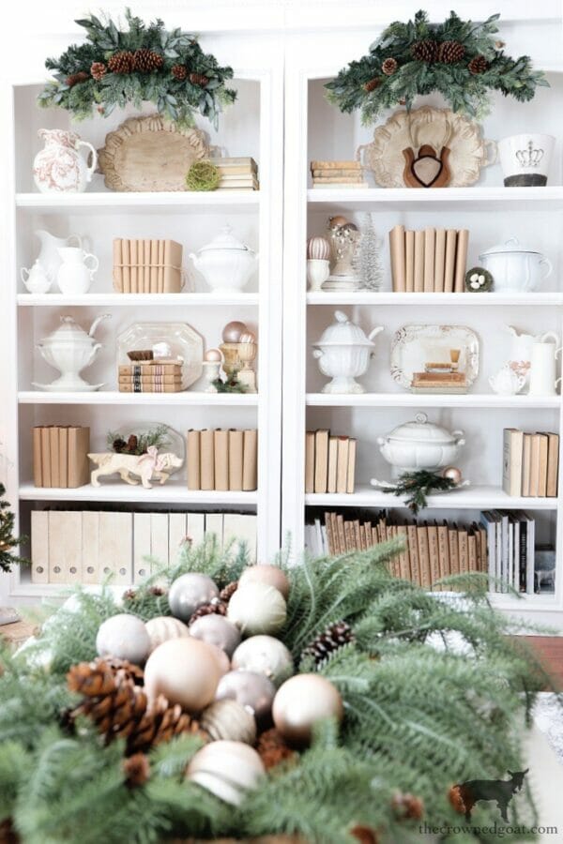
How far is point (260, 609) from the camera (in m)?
1.027
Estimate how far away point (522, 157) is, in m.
2.969
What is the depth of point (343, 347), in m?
3.105
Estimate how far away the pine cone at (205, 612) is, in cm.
106.3
